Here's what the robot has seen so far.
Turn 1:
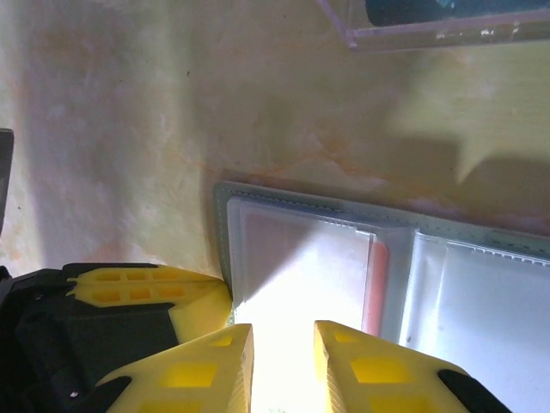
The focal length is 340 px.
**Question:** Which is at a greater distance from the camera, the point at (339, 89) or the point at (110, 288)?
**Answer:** The point at (110, 288) sits farther back.

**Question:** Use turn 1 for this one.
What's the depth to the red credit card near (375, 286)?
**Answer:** Estimated at 11.1cm.

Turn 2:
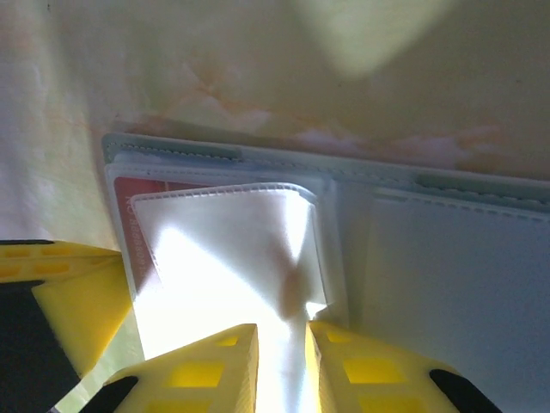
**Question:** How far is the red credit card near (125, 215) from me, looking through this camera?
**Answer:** Looks like 11.2cm.

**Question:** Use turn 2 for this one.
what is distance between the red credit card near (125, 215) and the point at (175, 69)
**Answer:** I'd say 5.0cm.

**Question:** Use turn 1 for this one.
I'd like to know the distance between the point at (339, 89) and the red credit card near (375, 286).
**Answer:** I'd say 6.5cm.

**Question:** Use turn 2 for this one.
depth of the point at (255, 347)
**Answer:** Maybe 8.8cm.

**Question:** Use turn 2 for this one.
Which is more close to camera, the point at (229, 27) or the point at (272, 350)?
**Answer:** The point at (229, 27), by the look of it.

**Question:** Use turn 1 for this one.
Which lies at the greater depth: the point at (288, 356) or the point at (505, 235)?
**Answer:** I think the point at (288, 356).

